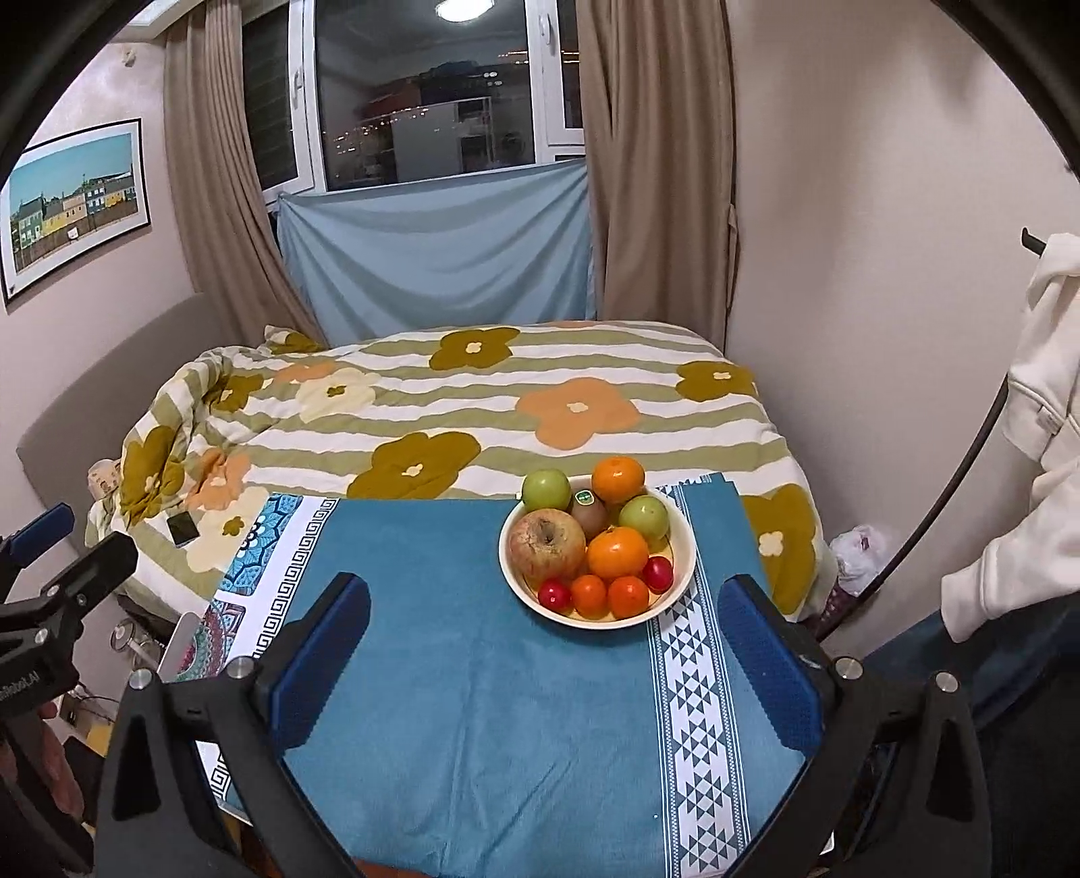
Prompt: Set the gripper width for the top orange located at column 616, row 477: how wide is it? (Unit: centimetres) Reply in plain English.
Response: 5.6 cm wide.

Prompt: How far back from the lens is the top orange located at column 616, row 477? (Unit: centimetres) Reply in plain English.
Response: Its depth is about 43.3 cm.

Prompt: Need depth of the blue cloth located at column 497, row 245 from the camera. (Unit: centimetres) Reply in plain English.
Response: The blue cloth located at column 497, row 245 sits about 145.1 cm away.

